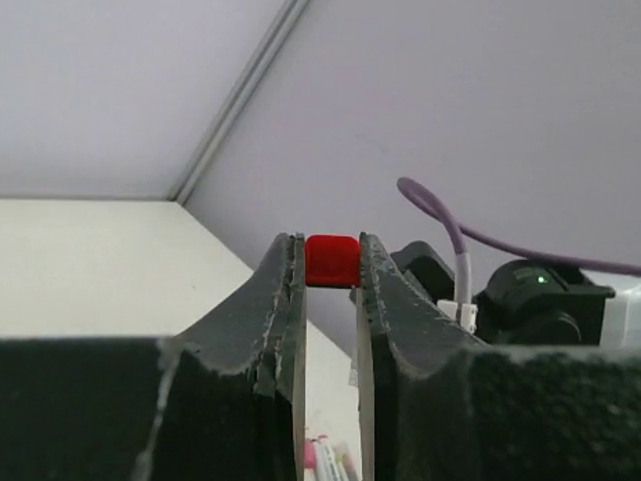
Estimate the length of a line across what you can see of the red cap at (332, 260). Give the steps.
Physical size: about 1.3 cm
Endpoints: (332, 235), (332, 286)
Size in the image = 286 - 235 = 51 px
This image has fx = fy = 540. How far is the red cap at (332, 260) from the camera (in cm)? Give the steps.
Depth = focal length * physical size / size in the image = 540 * 1.3 / 51 = 13.8 cm
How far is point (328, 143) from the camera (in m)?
0.899
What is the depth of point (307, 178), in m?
0.911
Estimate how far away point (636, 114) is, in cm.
71.9
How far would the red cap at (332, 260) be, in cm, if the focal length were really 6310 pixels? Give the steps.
Depth = focal length * physical size / size in the image = 6310 * 1.3 / 51 = 160.8 cm
